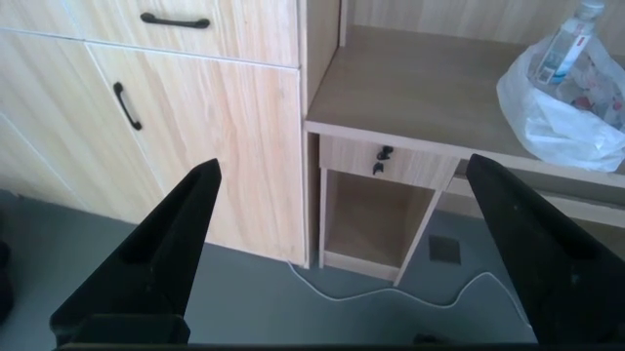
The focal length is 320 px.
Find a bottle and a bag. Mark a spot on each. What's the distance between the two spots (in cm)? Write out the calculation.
Bottle: at (576, 32), depth ~ 54.4 cm
Bag: at (567, 136), depth ~ 48.3 cm
Offset in the image plane ~ 19.5 cm
Depth offset = 54.4 - 48.3 = 6.1 cm
Straight-line distance = sqrt(offset in the image plane**2 + depth offset**2) = sqrt(19.5**2 + 6.1**2) = 20.4 cm
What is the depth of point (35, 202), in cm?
114.2
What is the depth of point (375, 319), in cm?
94.1
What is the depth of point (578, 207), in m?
0.594
